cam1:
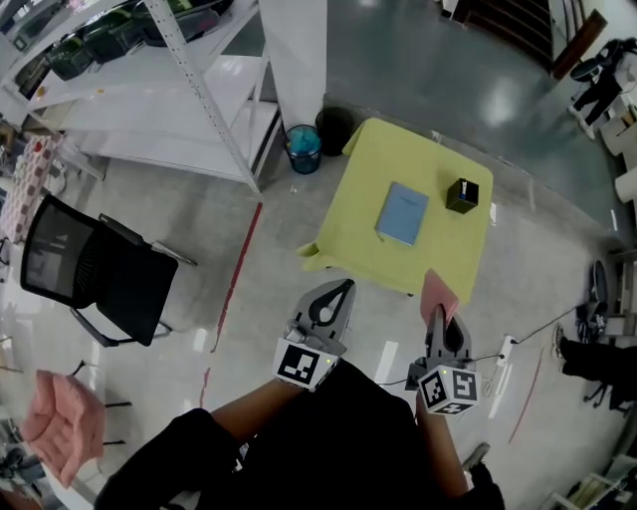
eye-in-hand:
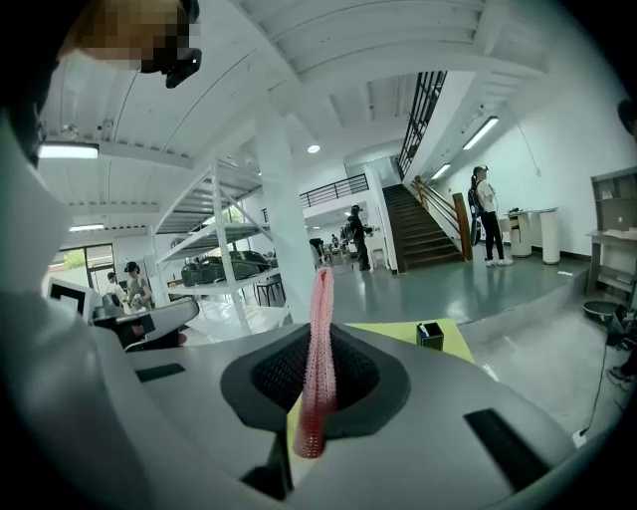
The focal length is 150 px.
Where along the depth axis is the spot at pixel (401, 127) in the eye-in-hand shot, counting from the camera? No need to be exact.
475 centimetres

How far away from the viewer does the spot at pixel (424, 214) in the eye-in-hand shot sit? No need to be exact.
358 centimetres

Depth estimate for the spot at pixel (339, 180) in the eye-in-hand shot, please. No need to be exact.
652 centimetres

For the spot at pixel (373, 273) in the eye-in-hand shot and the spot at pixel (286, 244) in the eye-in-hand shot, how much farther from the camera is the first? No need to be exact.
178 centimetres

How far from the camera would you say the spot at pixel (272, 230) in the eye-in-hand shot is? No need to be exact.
120 centimetres

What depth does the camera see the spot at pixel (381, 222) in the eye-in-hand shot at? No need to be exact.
299 centimetres

